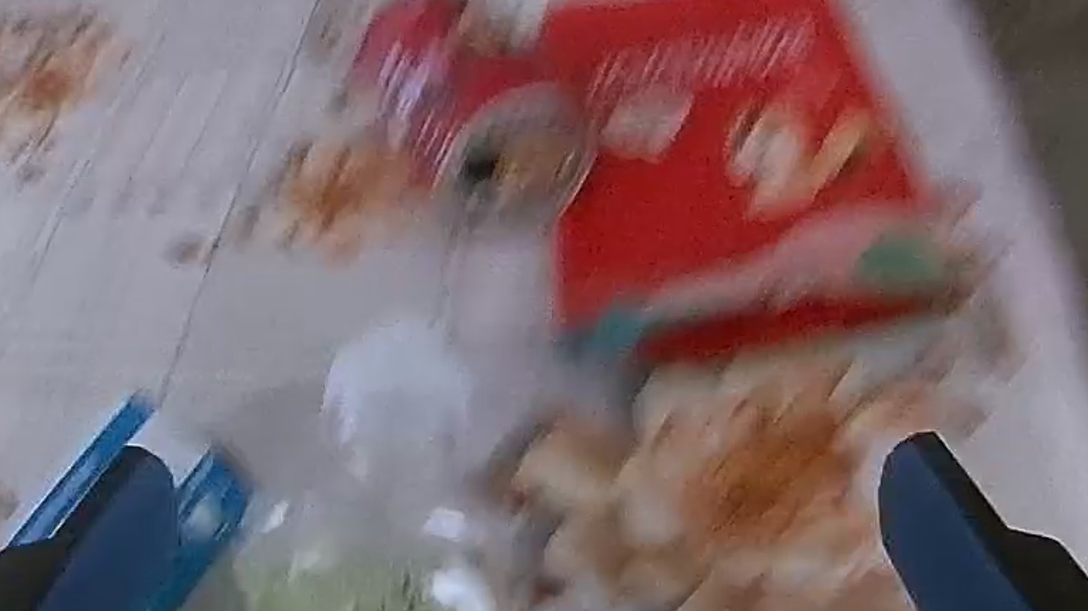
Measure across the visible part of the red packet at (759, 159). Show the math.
True span ≈ 12.4 cm
Edge pixels: (583, 187), (903, 137)
Span in the image = √((903 − 583)² + (187 − 137)²) = 324 px
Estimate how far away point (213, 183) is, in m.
0.37
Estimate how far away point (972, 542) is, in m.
0.08
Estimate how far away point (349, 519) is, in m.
0.25
